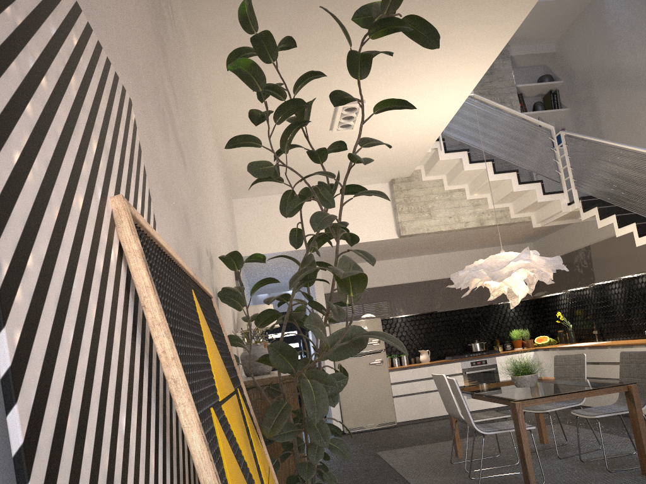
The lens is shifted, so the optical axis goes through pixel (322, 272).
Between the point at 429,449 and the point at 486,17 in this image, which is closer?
the point at 486,17

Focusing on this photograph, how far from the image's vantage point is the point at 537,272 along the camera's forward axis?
17.6ft

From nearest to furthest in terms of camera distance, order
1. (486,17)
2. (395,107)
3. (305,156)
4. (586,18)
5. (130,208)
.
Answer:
(130,208)
(395,107)
(486,17)
(305,156)
(586,18)

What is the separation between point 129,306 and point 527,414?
814cm

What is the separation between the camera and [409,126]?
6023mm

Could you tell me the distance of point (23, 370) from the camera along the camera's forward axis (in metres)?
0.52

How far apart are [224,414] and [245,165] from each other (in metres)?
5.35

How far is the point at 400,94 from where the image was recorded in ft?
17.2

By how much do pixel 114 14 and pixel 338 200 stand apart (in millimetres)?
6465

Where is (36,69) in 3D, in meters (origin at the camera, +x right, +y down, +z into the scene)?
(-0.39, -0.27, 0.75)

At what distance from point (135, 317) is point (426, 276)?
9024 millimetres

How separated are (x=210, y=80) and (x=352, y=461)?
14.4 ft

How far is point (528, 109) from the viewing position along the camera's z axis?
8849 millimetres

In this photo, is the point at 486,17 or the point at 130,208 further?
the point at 486,17

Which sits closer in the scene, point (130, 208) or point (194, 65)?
point (130, 208)

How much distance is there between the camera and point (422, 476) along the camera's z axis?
5263mm

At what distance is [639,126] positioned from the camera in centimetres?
695

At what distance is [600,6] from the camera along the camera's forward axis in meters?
7.40

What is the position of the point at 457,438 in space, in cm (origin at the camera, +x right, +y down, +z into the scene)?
(141, 174, 586)

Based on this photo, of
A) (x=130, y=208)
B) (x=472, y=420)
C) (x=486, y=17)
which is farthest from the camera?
(x=472, y=420)

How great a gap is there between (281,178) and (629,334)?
21.3 feet

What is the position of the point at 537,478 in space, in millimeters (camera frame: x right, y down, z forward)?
(1787, 1714, 4660)

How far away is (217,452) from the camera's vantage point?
1.14m
